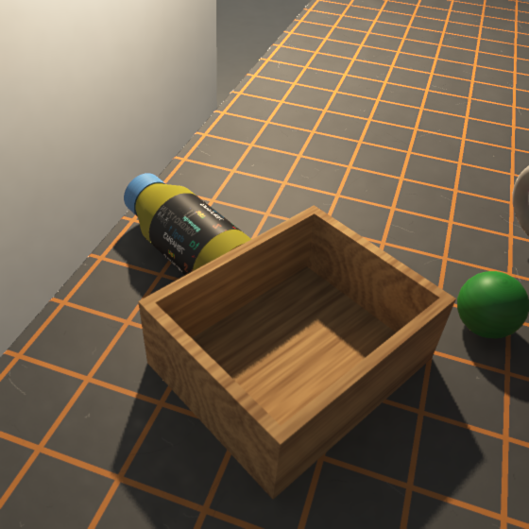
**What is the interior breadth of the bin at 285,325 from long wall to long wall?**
~0.09 meters.

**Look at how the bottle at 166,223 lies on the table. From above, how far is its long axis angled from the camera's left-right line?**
~49°.

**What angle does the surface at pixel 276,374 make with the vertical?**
~90°.

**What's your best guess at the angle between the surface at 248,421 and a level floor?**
~90°.

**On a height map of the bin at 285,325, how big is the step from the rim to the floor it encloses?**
~0.04 meters.

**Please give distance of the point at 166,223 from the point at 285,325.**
~0.10 meters.

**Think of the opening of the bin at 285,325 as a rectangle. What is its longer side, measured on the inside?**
~0.12 meters.

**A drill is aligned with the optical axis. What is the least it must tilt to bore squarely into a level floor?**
~47°.

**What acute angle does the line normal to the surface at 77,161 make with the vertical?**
~90°.

